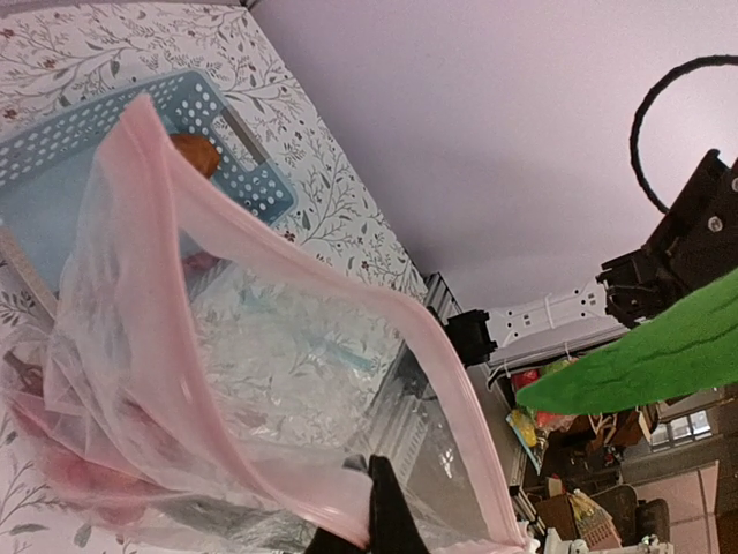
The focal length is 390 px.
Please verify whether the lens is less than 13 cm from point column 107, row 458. no
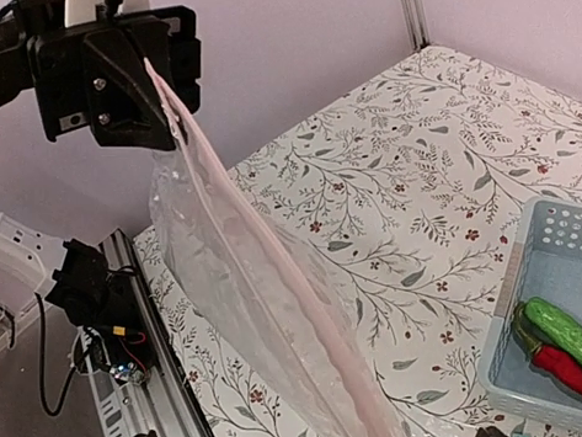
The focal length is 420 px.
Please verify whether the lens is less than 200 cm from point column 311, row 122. yes
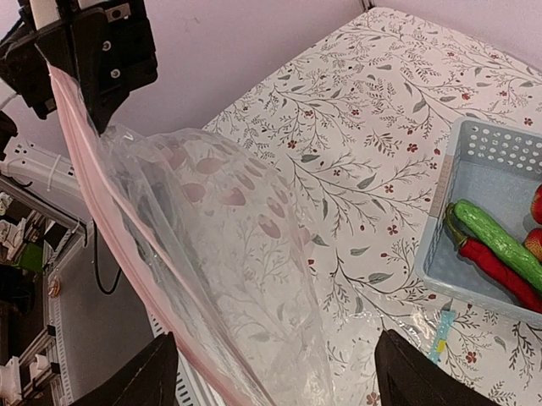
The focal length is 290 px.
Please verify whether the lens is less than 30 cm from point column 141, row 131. no
